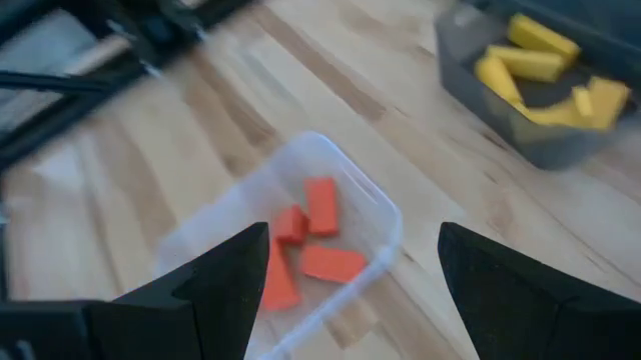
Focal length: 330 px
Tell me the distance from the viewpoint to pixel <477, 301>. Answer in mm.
83mm
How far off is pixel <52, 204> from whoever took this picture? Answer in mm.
477mm
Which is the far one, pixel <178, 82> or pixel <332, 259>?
pixel <178, 82>
